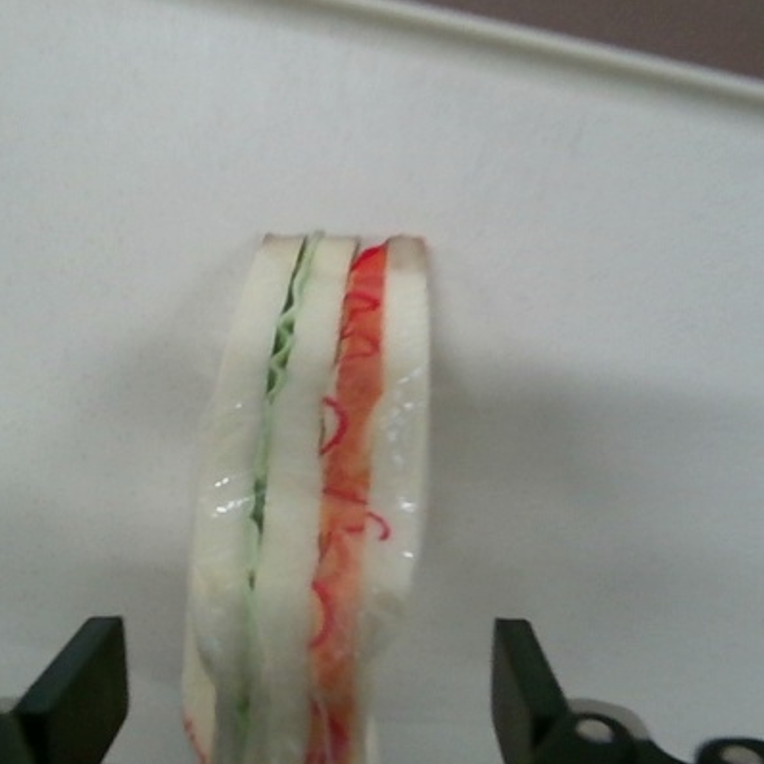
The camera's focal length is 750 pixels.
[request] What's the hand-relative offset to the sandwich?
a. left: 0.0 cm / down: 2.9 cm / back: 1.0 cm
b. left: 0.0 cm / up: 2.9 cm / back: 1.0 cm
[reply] b.
